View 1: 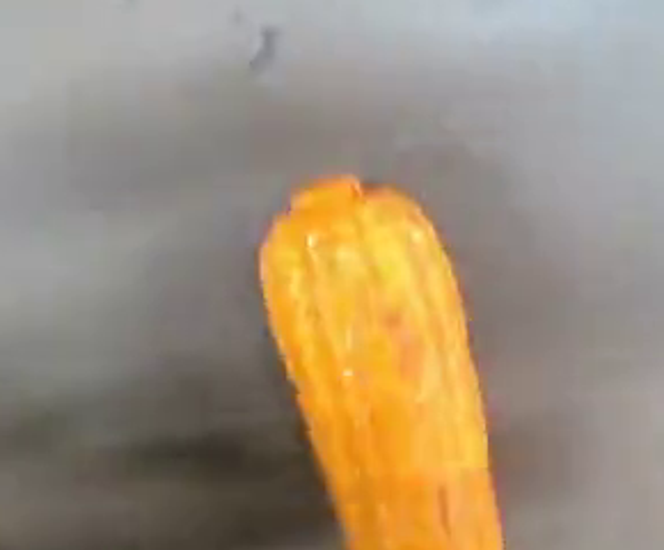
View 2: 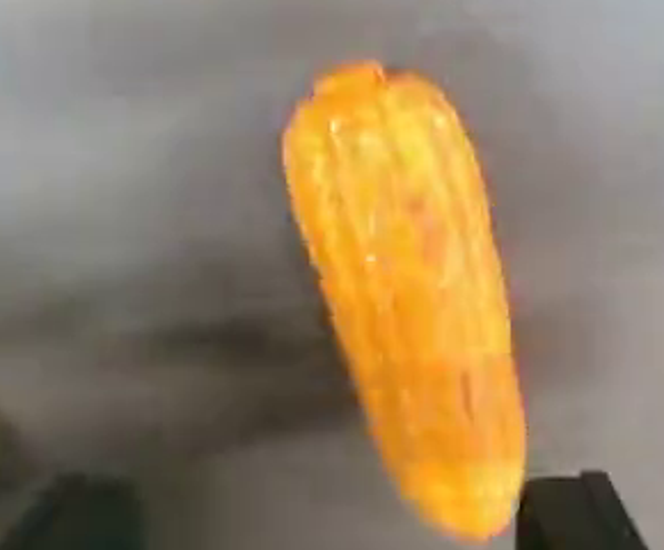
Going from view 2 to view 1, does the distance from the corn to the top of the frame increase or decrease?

increase

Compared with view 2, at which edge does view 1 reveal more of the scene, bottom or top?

top

